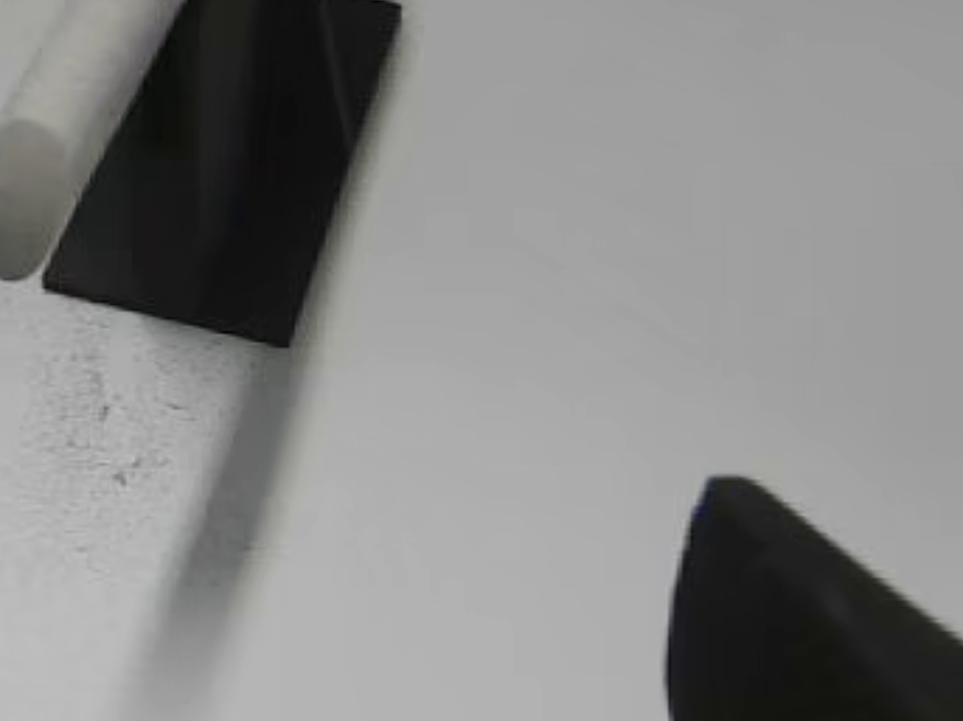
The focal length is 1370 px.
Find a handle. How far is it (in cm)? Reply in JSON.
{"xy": [110, 37], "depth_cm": 27.5}
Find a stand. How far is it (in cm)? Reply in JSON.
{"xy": [251, 110], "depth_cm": 41.4}
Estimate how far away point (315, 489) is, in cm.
38.5
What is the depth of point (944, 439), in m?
0.408
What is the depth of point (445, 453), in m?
0.395
